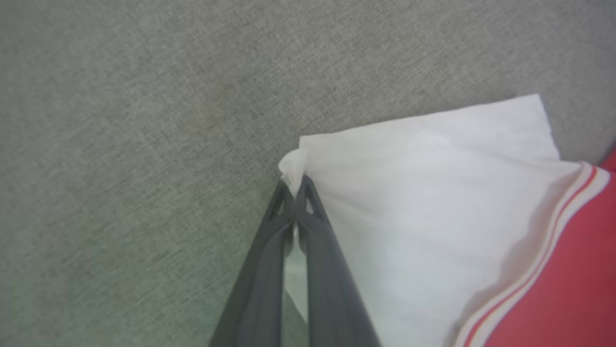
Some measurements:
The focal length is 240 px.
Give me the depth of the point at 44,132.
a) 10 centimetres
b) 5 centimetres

a) 10 centimetres

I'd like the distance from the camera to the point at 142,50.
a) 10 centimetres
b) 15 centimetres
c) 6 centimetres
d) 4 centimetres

a) 10 centimetres

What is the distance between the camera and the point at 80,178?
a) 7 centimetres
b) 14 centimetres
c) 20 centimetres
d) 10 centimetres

d) 10 centimetres

